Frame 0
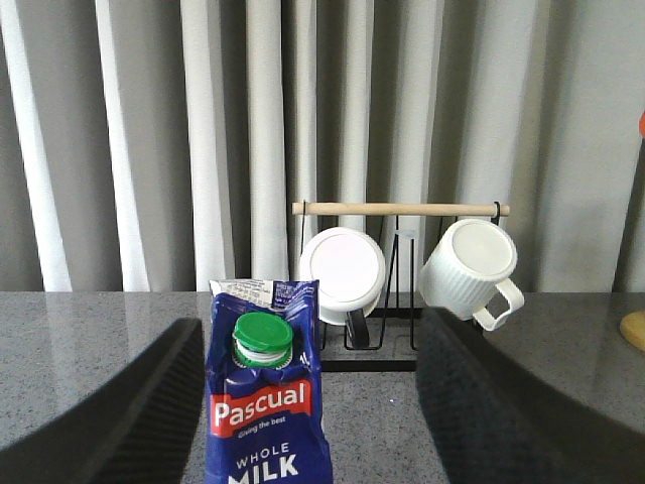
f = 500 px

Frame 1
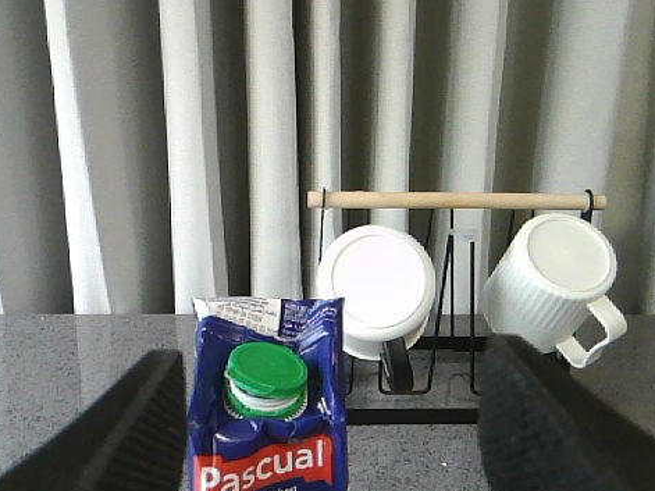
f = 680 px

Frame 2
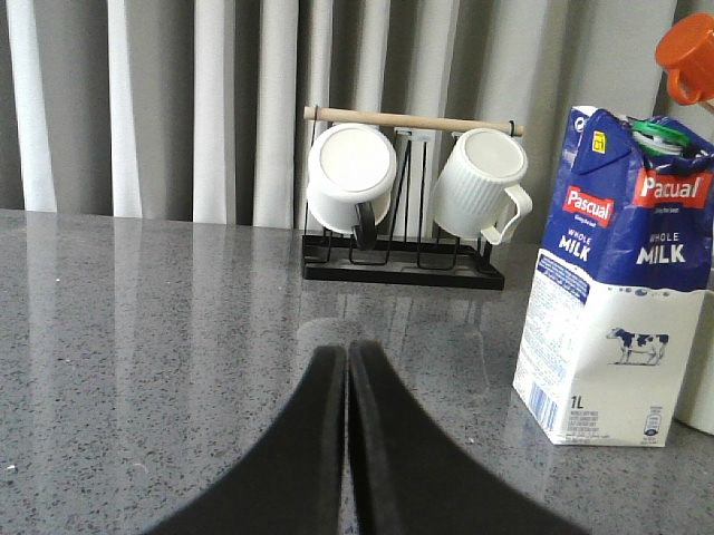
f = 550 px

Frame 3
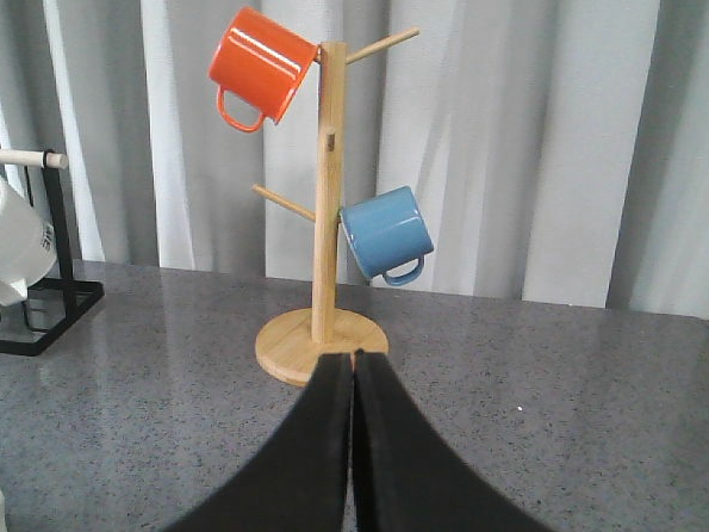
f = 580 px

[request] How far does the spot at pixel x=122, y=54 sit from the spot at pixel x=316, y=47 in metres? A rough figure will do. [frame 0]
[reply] It comes to 0.24 m.
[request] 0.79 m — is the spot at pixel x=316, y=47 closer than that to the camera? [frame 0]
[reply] yes
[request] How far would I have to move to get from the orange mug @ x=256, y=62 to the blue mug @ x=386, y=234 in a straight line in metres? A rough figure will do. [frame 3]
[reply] That's roughly 0.17 m.
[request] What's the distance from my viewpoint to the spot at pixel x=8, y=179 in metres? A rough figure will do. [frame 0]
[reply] Roughly 0.72 m.
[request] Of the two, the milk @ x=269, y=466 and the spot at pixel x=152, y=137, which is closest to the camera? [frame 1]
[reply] Looks like the milk @ x=269, y=466.
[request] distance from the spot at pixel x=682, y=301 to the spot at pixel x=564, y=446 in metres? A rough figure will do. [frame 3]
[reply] 0.31 m
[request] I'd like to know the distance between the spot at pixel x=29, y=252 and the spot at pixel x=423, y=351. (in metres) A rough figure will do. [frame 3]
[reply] I'd say 0.38 m.
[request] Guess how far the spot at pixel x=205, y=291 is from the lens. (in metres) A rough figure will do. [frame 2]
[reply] It's roughly 0.52 m from the lens.
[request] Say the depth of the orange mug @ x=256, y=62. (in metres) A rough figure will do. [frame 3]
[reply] I'd estimate 0.45 m.
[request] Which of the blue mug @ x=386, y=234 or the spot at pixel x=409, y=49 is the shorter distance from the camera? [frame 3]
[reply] That's the blue mug @ x=386, y=234.
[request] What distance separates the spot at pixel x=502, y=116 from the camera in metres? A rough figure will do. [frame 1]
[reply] 0.70 m, roughly.
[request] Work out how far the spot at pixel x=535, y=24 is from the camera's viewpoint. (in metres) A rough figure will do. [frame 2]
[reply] Depth: 0.70 m.
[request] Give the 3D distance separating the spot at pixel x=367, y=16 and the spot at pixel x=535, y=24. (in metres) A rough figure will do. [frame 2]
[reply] Roughly 0.21 m in a straight line.
